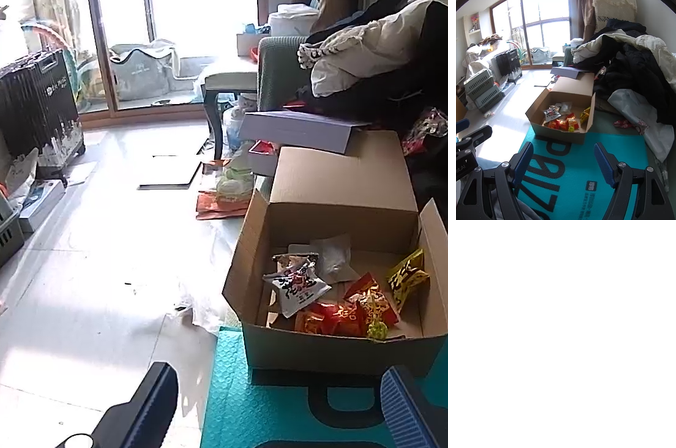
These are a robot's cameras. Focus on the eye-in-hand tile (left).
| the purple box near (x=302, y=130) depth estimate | 0.681 m |
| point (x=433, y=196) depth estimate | 0.540 m |
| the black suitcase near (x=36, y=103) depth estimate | 1.532 m |
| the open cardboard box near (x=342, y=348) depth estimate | 0.372 m |
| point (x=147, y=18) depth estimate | 2.698 m |
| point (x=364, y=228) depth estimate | 0.556 m |
